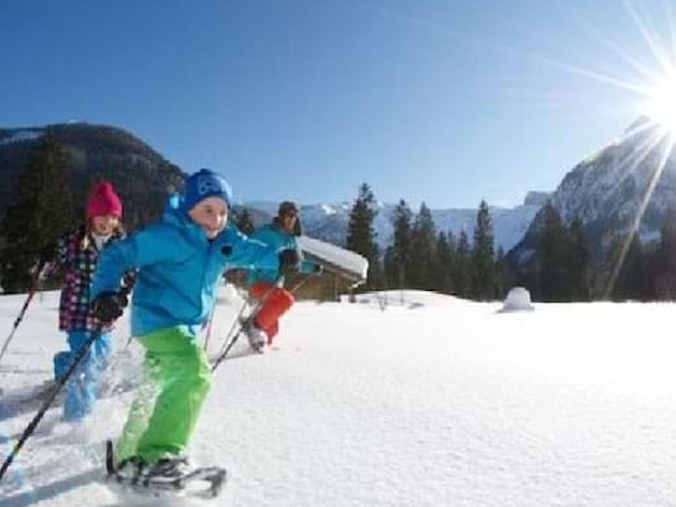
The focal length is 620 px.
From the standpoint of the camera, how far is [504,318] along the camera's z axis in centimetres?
1534

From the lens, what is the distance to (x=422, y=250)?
72533 millimetres

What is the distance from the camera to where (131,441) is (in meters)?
3.39

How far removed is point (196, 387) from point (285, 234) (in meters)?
4.52

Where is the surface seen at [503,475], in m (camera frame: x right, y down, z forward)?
(0.82, 1.09, 3.04)

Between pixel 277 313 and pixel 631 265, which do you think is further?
pixel 631 265

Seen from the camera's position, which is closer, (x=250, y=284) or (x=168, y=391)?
(x=168, y=391)

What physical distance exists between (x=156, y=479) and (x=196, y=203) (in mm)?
1540

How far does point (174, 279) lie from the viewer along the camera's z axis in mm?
3599

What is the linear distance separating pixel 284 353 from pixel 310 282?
25.3m

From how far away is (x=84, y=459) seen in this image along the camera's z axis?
12.0ft

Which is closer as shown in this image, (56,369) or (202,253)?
(202,253)

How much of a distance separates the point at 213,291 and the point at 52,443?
4.49 ft

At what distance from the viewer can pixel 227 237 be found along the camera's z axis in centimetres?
383

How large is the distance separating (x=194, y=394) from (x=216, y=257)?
82 cm

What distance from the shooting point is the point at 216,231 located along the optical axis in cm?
378

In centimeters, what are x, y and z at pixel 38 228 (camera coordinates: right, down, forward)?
(-2230, -190, 4841)

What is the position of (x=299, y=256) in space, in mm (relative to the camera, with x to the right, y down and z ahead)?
(-295, 21, 4833)

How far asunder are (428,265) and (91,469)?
7020 centimetres

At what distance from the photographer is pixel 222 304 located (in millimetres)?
17453

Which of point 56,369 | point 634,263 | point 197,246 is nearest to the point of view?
point 197,246

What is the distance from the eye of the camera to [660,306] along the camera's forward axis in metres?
23.9

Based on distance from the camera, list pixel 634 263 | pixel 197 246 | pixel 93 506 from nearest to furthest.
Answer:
pixel 93 506
pixel 197 246
pixel 634 263
